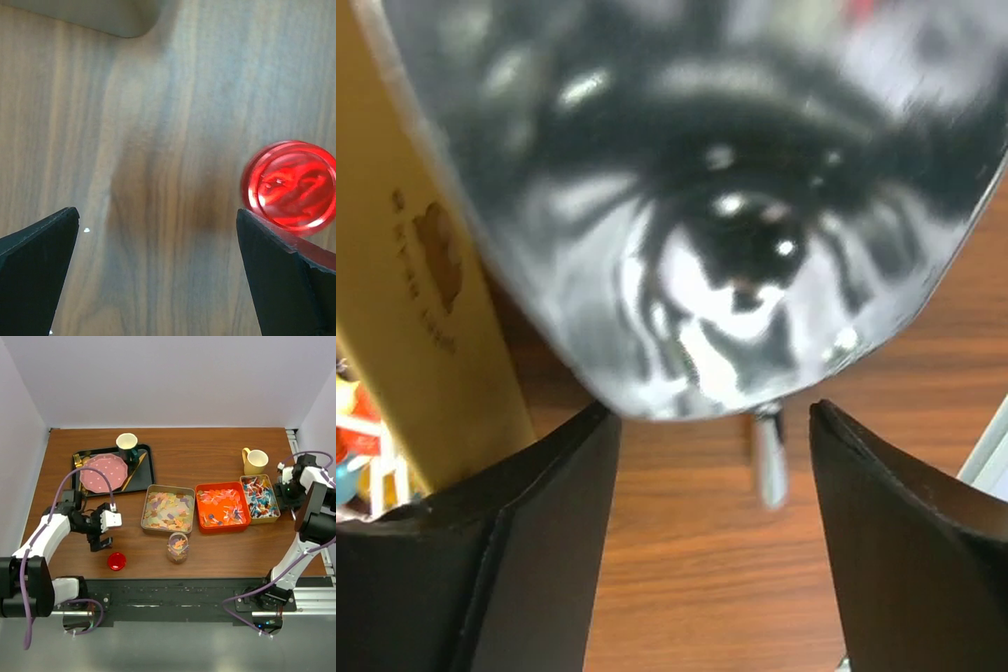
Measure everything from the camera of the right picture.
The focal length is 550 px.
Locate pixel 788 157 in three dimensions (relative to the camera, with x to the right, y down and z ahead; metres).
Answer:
(0.017, -0.025, 0.077)

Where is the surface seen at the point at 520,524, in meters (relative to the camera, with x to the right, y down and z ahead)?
(-0.021, 0.027, 0.079)

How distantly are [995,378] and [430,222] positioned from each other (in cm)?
15.3

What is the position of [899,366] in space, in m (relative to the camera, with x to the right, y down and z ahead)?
(0.064, 0.008, 0.150)

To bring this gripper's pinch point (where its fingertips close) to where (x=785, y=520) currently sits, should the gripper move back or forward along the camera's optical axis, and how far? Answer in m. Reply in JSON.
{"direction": "forward", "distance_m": 0.050}

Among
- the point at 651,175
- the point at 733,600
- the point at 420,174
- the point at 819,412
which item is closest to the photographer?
the point at 651,175

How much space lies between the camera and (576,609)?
10.8 centimetres

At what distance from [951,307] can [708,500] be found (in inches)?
3.97

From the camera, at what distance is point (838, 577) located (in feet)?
0.379

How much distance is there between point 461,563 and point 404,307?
41mm

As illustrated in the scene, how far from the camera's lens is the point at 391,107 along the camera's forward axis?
3.38 inches

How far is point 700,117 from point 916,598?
68 mm

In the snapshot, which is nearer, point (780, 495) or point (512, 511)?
point (512, 511)

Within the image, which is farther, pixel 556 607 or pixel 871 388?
pixel 871 388

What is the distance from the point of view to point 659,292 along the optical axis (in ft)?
0.274

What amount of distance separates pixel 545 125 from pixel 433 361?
0.047 metres

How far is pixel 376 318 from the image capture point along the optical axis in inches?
3.04

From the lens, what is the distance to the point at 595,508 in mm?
123

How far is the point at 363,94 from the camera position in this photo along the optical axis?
0.257ft

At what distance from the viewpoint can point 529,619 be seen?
83mm

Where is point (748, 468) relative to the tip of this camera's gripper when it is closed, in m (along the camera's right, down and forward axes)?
(0.014, 0.023, 0.028)

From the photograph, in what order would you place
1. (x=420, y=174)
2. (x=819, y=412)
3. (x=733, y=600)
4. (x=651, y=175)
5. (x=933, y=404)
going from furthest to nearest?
(x=733, y=600) → (x=933, y=404) → (x=819, y=412) → (x=420, y=174) → (x=651, y=175)

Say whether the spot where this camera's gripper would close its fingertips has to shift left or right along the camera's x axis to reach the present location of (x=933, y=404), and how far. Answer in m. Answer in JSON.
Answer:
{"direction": "right", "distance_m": 0.069}

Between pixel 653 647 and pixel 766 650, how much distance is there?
0.062m

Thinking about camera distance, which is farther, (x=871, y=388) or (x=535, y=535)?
(x=871, y=388)

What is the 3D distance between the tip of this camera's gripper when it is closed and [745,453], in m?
0.031

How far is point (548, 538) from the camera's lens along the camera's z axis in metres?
0.091
